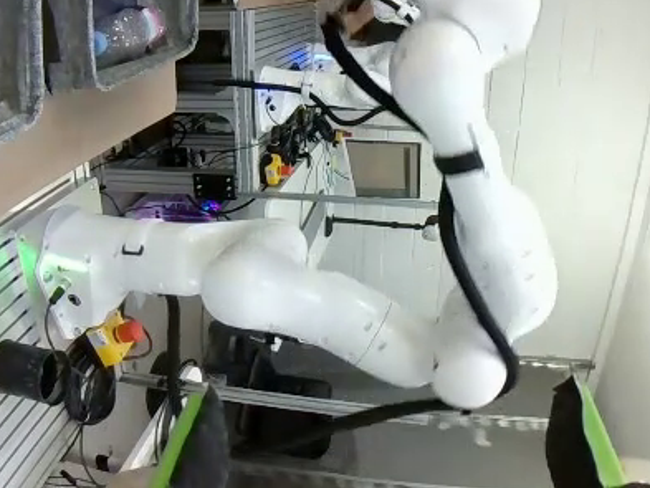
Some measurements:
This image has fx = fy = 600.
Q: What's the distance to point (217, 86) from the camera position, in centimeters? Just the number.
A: 191.5
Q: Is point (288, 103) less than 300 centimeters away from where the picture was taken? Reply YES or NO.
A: YES
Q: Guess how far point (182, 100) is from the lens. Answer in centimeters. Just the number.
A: 194.0
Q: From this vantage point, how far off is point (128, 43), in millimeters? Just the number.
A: 726
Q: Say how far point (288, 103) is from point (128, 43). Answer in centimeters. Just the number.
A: 128.2
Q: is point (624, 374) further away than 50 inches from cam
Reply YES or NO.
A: YES
